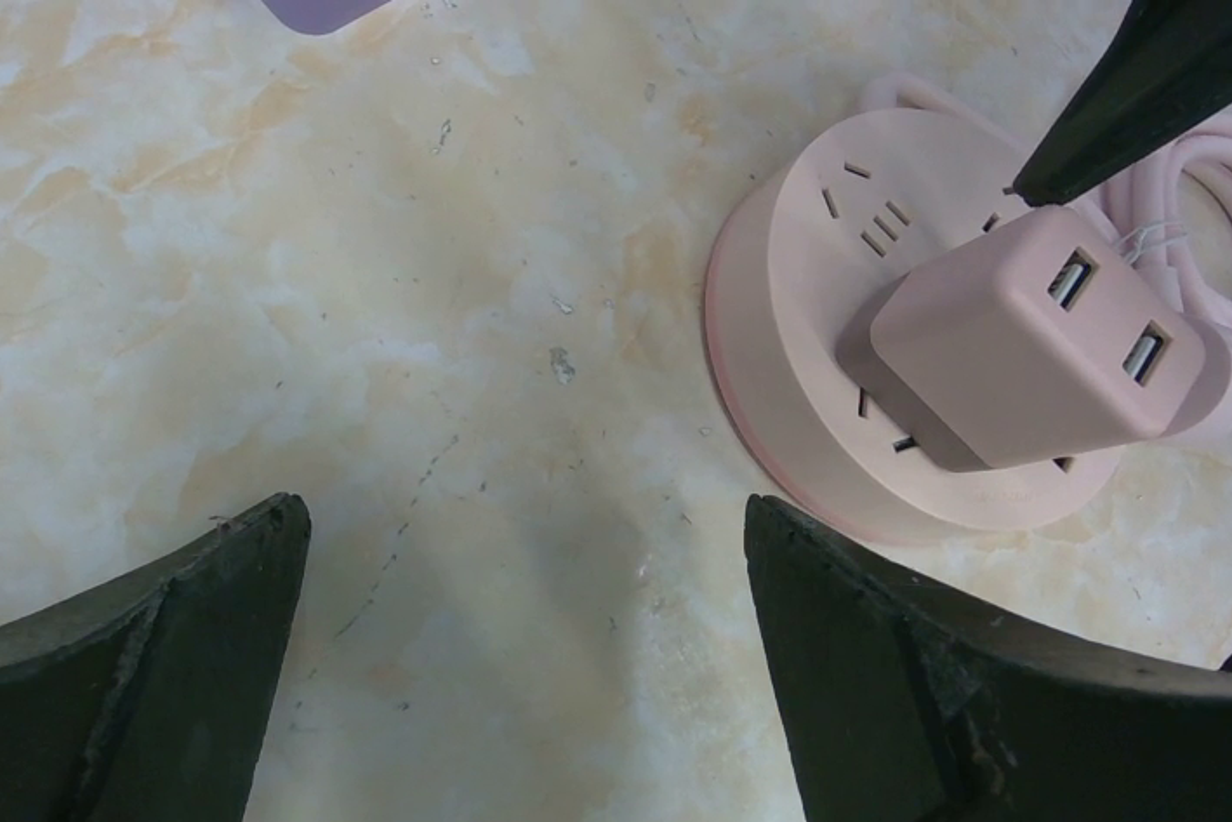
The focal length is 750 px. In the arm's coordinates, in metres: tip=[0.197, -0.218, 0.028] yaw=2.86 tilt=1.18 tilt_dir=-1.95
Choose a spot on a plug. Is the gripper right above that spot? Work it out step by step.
Plug: at (1019, 351)
Where the gripper would land: (503, 528)
Error right in the picture ≈ 0.074 m
Error up in the picture ≈ 0.024 m
Picture right, in the arm's axes = (cos(yaw), sin(yaw)) = (cos(2.86), sin(2.86)) = (-0.961, 0.278)
Picture up, in the arm's axes = (-sin(yaw), cos(yaw)) = (-0.278, -0.961)
Move = error right × picture right + error up × picture up = 0.074 × (-0.961, 0.278) + 0.024 × (-0.278, -0.961) = (-0.078, -0.002) m
Target = tip + move = (0.197, -0.218) + (-0.078, -0.002) = (0.119, -0.220) m
Length of the move = √((-0.078)² + (-0.002)²) = 0.078 m
Lined up (within 0.02 m)? 0.078 ≥ 0.02, so no
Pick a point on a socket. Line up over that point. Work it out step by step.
Socket: at (892, 190)
Where the gripper would land: (503, 528)
Error right in the picture ≈ 0.089 m
Error up in the picture ≈ 0.082 m
Picture right, in the arm's axes = (cos(yaw), sin(yaw)) = (cos(2.86), sin(2.86)) = (-0.961, 0.278)
Picture up, in the arm's axes = (-sin(yaw), cos(yaw)) = (-0.278, -0.961)
Move = error right × picture right + error up × picture up = 0.089 × (-0.961, 0.278) + 0.082 × (-0.278, -0.961) = (-0.108, -0.054) m
Target = tip + move = (0.197, -0.218) + (-0.108, -0.054) = (0.089, -0.272) m
Length of the move = √((-0.108)² + (-0.054)²) = 0.121 m
Lined up to begin with (within 0.02 m)? 0.121 ≥ 0.02, so no
